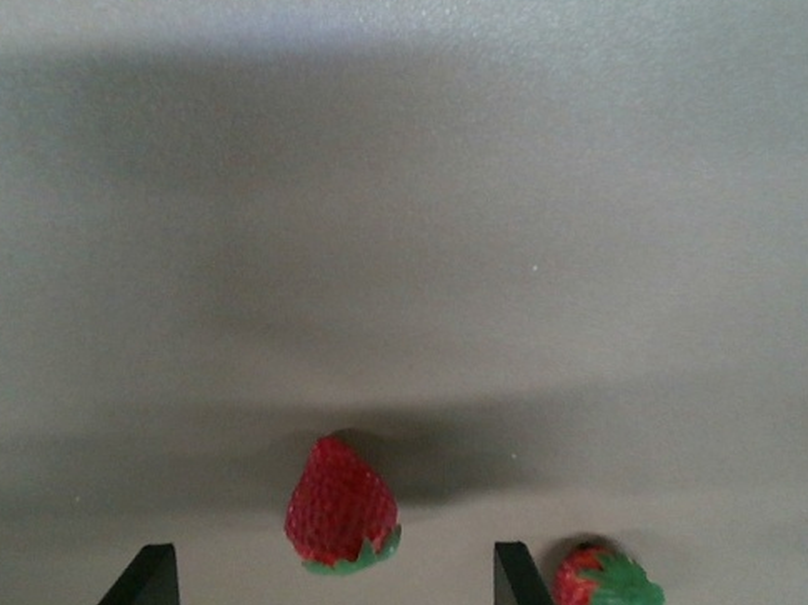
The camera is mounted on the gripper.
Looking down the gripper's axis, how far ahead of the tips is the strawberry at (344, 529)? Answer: Roughly 7 mm ahead of the tips.
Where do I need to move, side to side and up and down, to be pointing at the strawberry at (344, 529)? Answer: The move is 2 mm to the right and 5 mm up.
